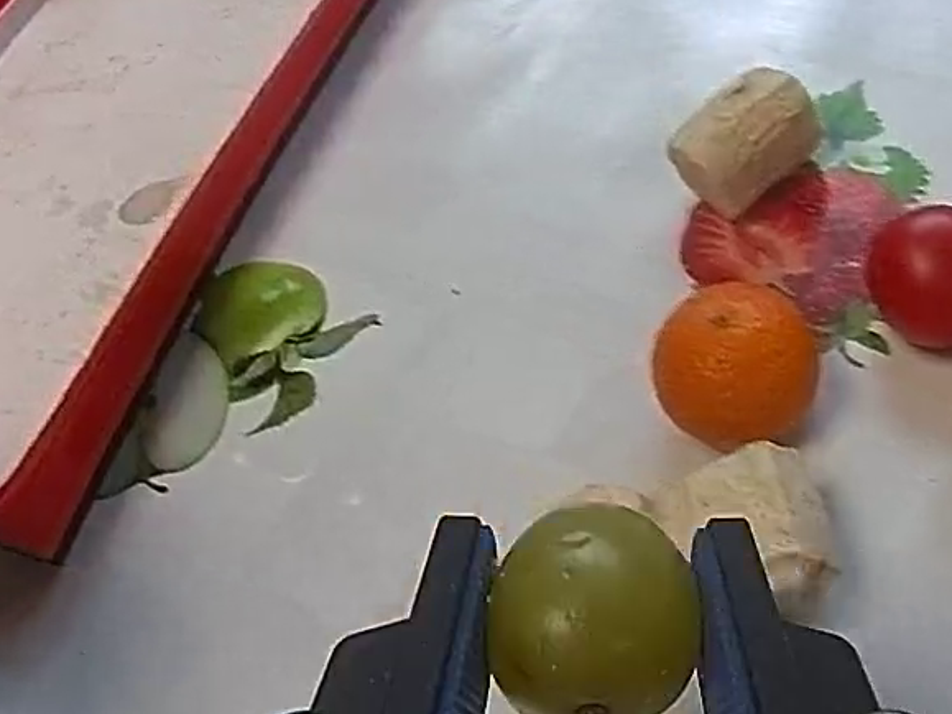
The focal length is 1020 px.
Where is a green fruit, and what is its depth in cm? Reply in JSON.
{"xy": [591, 606], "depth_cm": 10.6}
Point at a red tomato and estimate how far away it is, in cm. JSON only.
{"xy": [938, 272], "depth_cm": 21.3}
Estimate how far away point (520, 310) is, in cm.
26.2
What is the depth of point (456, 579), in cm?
10.8
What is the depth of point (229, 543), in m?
0.232
